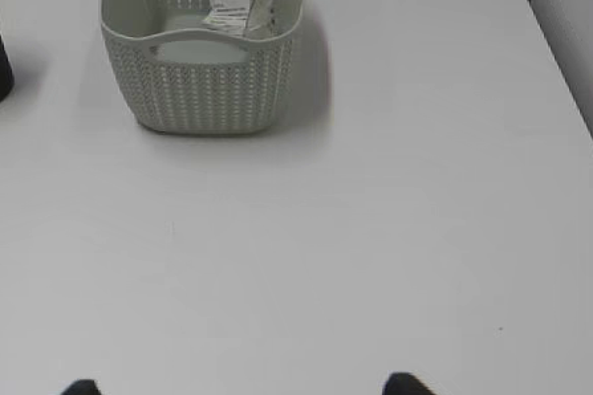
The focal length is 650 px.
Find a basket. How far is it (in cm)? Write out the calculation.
Pixel: (191, 78)
Endpoints: (113, 66), (293, 66)
Apparent size = 293 - 113 = 180 px
Real size ~ 13.0 cm
Distance = focal length * real size / apparent size = 650 * 13.0 / 180 = 46.9 cm
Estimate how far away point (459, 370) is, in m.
0.38
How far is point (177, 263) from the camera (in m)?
0.43
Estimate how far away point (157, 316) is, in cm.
40.6
